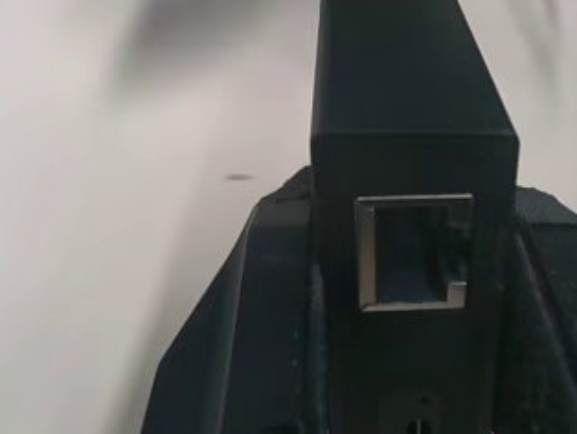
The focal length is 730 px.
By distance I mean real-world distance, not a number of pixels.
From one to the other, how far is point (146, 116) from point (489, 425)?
0.495 feet

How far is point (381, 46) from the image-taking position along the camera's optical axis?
3.46 inches

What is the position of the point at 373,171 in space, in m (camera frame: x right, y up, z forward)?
(0.008, 0.004, 0.071)

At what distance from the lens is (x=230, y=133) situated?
208mm

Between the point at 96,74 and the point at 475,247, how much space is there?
0.166 metres

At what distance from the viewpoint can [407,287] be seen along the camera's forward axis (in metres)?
0.076

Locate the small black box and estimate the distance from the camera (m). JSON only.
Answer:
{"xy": [410, 153], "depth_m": 0.070}

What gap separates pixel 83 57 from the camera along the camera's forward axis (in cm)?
21.7

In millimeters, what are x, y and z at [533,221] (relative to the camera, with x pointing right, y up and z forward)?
(26, -1, 76)

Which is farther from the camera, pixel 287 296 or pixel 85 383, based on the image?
pixel 85 383

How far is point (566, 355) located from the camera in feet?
0.207

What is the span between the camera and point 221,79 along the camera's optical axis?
22.1 cm

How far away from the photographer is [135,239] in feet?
0.597

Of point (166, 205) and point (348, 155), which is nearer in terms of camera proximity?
point (348, 155)

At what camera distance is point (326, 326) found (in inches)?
3.08

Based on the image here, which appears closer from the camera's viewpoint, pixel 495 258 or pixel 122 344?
pixel 495 258

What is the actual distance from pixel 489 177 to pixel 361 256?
1.5cm

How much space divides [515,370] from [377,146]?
0.027 metres
